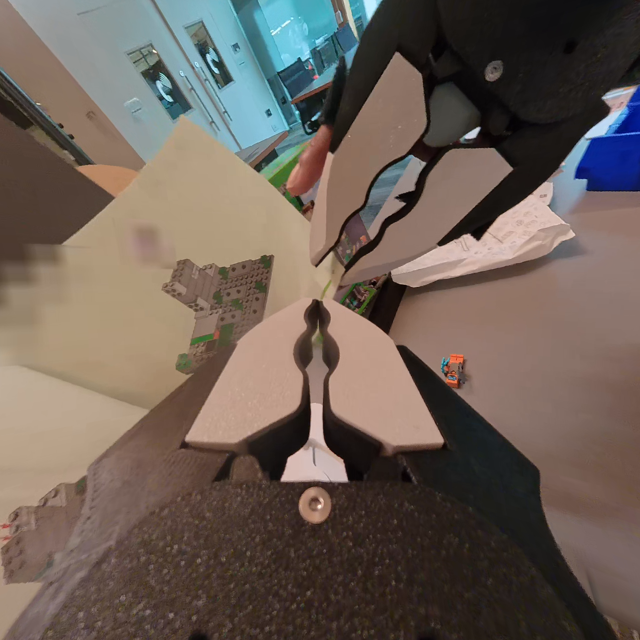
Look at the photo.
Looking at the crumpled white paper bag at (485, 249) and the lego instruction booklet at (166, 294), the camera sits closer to the lego instruction booklet.
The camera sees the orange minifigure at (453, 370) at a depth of 34.1cm.
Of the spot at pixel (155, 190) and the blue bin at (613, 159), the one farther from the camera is the blue bin at (613, 159).
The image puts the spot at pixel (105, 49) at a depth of 333.7cm.
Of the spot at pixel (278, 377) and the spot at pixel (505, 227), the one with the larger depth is the spot at pixel (505, 227).
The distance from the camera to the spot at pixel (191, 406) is 7.1cm.
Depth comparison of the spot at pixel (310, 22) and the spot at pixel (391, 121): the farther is the spot at pixel (310, 22).
